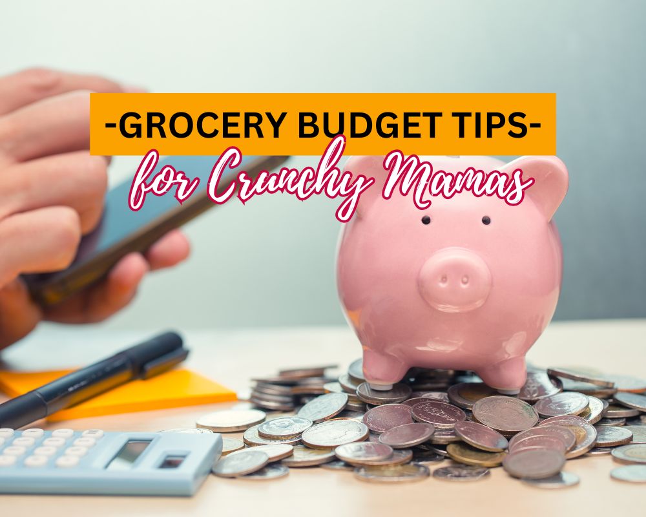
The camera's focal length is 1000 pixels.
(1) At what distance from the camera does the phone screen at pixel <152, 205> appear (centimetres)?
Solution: 48.4 cm
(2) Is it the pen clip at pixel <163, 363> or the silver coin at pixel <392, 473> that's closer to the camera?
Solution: The silver coin
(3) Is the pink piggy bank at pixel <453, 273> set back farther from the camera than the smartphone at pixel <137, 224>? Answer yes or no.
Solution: No
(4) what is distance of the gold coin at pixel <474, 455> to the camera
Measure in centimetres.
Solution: 33.0 cm
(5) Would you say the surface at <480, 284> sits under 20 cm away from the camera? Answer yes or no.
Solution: No
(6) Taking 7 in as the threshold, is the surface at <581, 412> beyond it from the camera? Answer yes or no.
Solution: Yes
